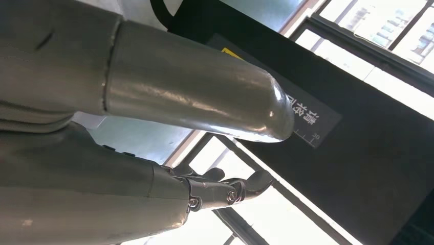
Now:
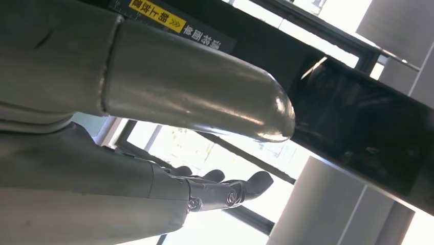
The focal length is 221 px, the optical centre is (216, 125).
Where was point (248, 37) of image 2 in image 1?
[361, 114]
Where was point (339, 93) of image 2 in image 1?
out of view
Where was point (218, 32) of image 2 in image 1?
[318, 102]
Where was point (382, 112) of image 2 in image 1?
out of view
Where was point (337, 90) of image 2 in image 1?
out of view
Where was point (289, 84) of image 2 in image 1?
[424, 198]
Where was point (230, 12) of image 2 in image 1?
[337, 79]
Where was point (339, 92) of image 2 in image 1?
out of view
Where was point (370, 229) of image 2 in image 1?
out of view
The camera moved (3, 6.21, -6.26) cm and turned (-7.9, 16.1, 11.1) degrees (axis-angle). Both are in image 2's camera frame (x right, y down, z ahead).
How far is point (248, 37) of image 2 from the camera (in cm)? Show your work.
Same point in image 1: (361, 114)
Lens distortion: small
Corrected for the turn = (361, 114) rotated by (7.9, -16.1, -11.1) degrees = (280, 67)
Disparity in x = 280 - 248 = 32 px
Pixels from centre = 280 - 216 = 64 px
Depth = (focal length · move right - pixels from centre · move ahead) / disparity = (221 · 3 - 64 · (-6.26)) / 32 = (663 - (-400.64)) / 32 = 1063.64 / 32 = 33.2 cm
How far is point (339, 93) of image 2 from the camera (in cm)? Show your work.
Same point in image 1: out of view, so can't triangulate
Estimated depth ≈ 30.8 cm
